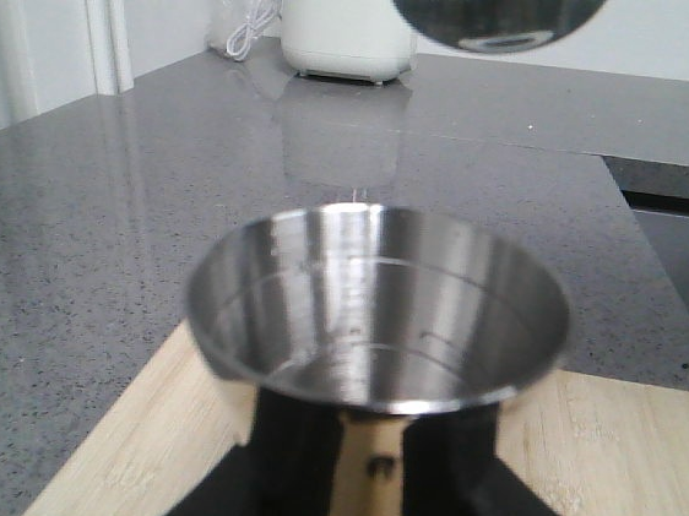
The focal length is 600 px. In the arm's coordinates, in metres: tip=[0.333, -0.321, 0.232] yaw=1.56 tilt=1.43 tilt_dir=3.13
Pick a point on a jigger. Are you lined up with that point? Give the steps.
Jigger: at (380, 325)
Where the gripper would land, going straight down: (359, 441)
Offset right in the image ~ 0.003 m
Offset up in the image ~ -0.006 m (measured parallel to the ground, though from here the point appears above the landing spot)
Image right, in the arm's axes = (cos(yaw), sin(yaw)) = (cos(1.56), sin(1.56)) = (0.011, 1.000)
Image up, in the arm's axes = (-sin(yaw), cos(yaw)) = (-1.000, 0.011)
Move = offset right * image right + offset up * image up = 0.003 * (0.011, 1.000) + (-0.006) * (-1.000, 0.011) = (0.006, 0.003) m
Goal = tip + move = (0.333, -0.321) + (0.006, 0.003) = (0.339, -0.318) m
Distance to move = sqrt(0.006**2 + 0.003**2) = 0.007 m
Lined up (within 0.02 m)? 0.007 < 0.02, so yes
